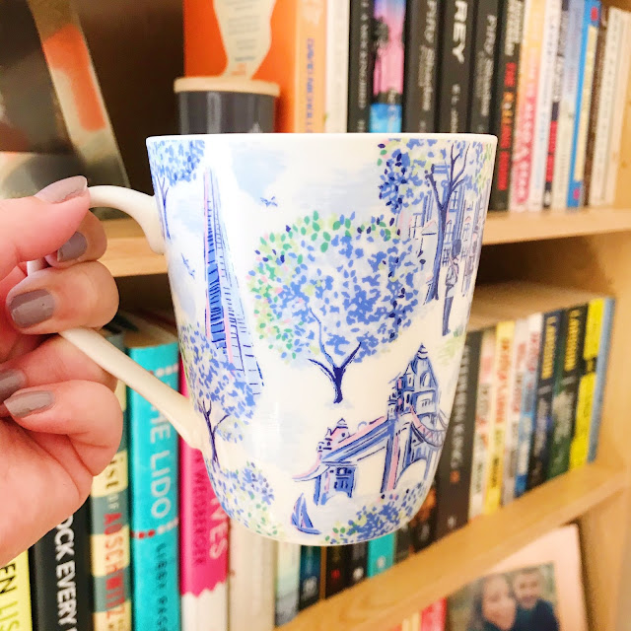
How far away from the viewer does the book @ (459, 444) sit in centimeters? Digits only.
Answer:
82.8
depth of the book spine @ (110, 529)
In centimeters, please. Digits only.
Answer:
64.0
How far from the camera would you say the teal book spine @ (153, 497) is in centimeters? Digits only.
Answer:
64.8
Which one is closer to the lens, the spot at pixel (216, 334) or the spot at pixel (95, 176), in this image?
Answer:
spot at pixel (216, 334)
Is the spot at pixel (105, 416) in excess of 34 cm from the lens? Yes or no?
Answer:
yes
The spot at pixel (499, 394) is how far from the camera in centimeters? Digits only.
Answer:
85.1
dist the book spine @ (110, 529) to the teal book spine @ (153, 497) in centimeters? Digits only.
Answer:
3.3
